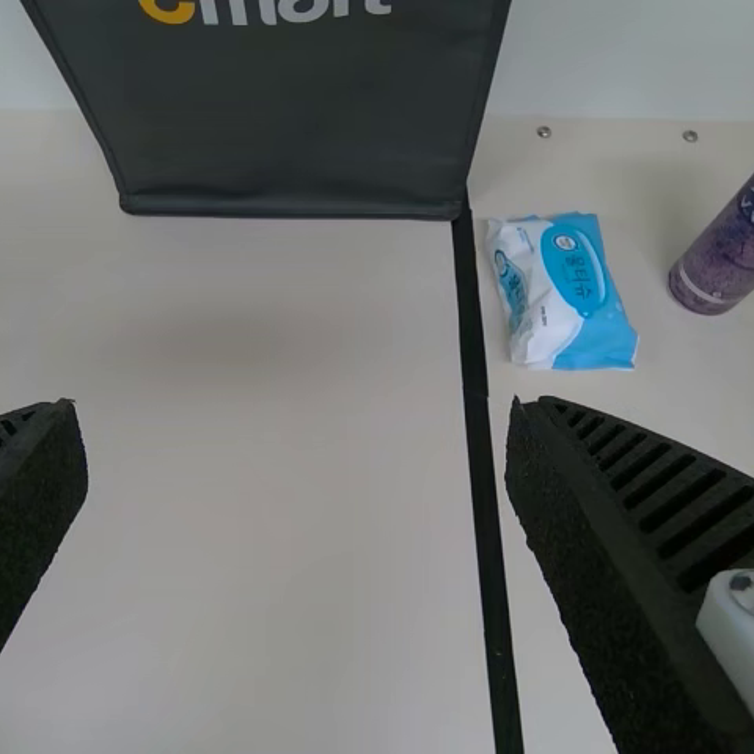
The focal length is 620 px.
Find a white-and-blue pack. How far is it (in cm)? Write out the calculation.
Position in the image: (561, 299)
Opposite edges: (546, 218), (578, 369)
Span in the image = sqrt((578 - 546)^2 + (369 - 218)^2) = 154 px
Physical span ≈ 12.0 cm
Depth = focal length * physical span / span in the image = 620 * 12.0 / 154 = 48.3 cm
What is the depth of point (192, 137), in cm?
47.3
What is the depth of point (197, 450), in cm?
44.9
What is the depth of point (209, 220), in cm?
53.8
